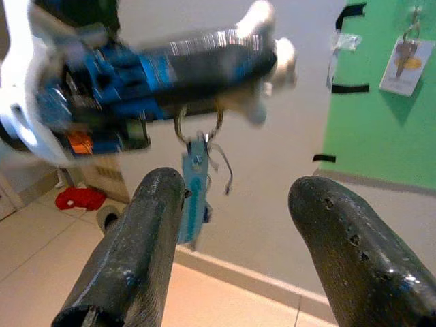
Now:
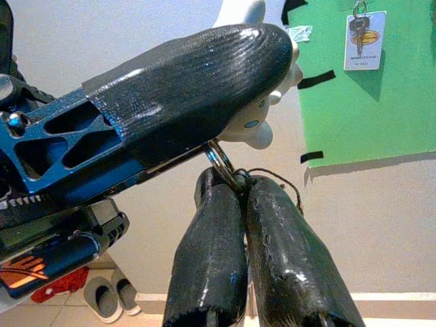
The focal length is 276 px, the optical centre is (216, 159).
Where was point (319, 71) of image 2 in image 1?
[355, 82]
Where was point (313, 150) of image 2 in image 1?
[327, 153]
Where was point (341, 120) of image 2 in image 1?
[362, 134]
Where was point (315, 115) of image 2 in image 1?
[339, 122]
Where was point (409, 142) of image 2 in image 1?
[420, 174]
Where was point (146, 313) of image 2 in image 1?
hidden
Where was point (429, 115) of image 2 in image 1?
out of view
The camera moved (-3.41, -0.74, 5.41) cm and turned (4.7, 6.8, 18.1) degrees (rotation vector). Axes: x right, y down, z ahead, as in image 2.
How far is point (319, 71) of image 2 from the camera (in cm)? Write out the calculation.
In image 1: (355, 82)
Lens distortion: small
With the camera's turn undone = (355, 82) rotated by (-4.7, -6.8, -18.1) degrees = (289, 77)
Disparity in x = 289 − 319 = -30 px
Pixels from centre = 289 − 216 = 73 px
Depth = (focal length × move right − pixels from centre × move ahead) ÷ disparity = (276 × (-3.41) − 73 × 5.41) ÷ (-30) = (-941.16 − 394.93) ÷ (-30) = -1336.09 ÷ (-30) = 44.5 cm
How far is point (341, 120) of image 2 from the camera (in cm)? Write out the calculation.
In image 1: (362, 134)
Lens distortion: small
With the camera's turn undone = (362, 134) rotated by (-4.7, -6.8, -18.1) degrees = (311, 121)
Disparity in x = 311 − 341 = -30 px
Pixels from centre = 311 − 216 = 95 px
Depth = (focal length × move right − pixels from centre × move ahead) ÷ disparity = (276 × (-3.41) − 95 × 5.41) ÷ (-30) = (-941.16 − 513.95) ÷ (-30) = -1455.11 ÷ (-30) = 48.5 cm
